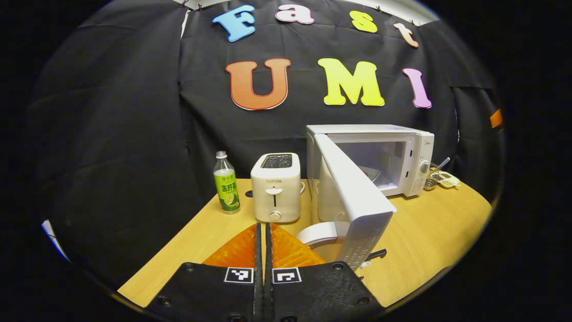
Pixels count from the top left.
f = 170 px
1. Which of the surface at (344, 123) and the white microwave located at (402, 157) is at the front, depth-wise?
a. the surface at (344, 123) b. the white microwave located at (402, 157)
b.
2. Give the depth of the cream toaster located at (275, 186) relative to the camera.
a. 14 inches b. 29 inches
a.
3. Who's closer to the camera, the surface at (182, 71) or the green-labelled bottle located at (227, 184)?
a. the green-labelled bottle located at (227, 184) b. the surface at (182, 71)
a.
